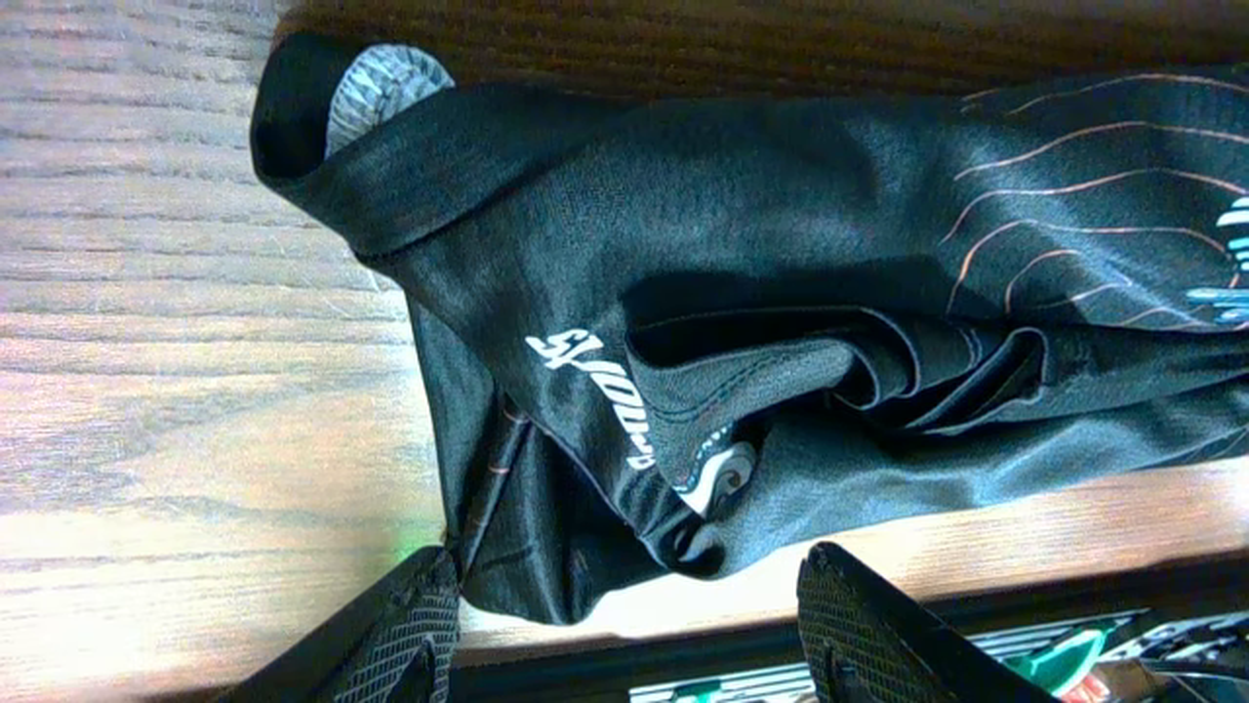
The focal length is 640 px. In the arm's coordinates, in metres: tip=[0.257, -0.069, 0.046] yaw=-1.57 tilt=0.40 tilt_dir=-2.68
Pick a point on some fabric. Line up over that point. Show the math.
Fabric: at (904, 282)
Going straight down, the gripper lands at: (591, 402)
Gap right in the image ~ 0.058 m
Gap up in the image ~ 0.018 m
Image right, in the arm's axes = (cos(yaw), sin(yaw)) = (cos(-1.57), sin(-1.57)) = (0.001, -1.000)
Image up, in the arm's axes = (-sin(yaw), cos(yaw)) = (1.000, 0.001)
Move = gap right * image right + gap up * image up = 0.058 * (0.001, -1.000) + 0.018 * (1.000, 0.001) = (0.018, -0.058) m
Goal = tip + move = (0.257, -0.069) + (0.018, -0.058) = (0.275, -0.127) m
Length of the move = sqrt(0.018**2 + (-0.058)**2) = 0.061 m
Already lined up (within 0.02 m)? 0.061 >= 0.02, so no
